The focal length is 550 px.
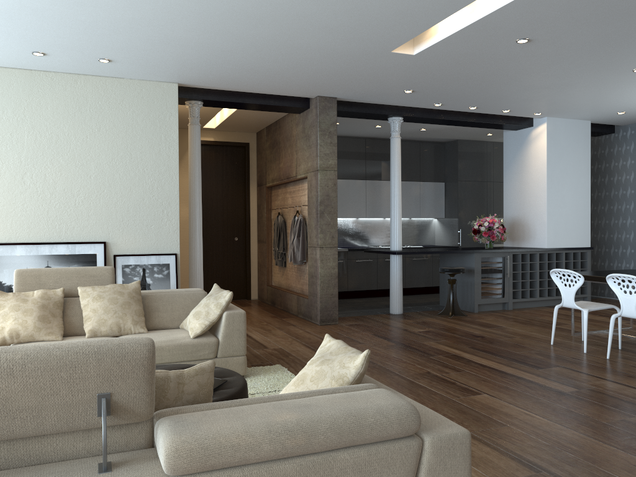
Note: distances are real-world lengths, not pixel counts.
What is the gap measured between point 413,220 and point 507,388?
713cm

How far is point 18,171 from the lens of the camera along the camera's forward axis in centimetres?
588

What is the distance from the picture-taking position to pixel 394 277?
813 cm

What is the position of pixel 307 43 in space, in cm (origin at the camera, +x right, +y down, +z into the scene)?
(-10, -182, 516)

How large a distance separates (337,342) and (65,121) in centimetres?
487

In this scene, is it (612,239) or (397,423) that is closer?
(397,423)

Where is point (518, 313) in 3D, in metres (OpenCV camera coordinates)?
(2.96, 1.10, 8.13)

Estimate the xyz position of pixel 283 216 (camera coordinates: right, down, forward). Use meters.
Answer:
(-0.55, -0.35, 8.86)

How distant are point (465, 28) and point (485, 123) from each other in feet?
13.3

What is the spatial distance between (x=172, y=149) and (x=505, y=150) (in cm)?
581

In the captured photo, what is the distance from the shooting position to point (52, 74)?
19.7 ft

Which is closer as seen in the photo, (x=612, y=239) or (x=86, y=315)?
(x=86, y=315)

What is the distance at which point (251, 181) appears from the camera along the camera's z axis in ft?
32.3

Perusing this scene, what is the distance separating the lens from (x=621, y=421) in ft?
11.7

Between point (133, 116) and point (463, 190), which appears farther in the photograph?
point (463, 190)

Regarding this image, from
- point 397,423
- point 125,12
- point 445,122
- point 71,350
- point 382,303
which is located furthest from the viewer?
point 382,303

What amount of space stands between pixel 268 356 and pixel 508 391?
7.59 ft

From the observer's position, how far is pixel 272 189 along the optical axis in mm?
9361

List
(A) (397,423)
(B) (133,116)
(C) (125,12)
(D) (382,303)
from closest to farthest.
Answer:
1. (A) (397,423)
2. (C) (125,12)
3. (B) (133,116)
4. (D) (382,303)

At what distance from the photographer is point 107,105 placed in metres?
6.21

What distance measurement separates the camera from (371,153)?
1048 centimetres

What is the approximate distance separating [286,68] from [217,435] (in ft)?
16.4

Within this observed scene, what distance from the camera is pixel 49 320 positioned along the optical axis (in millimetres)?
4385
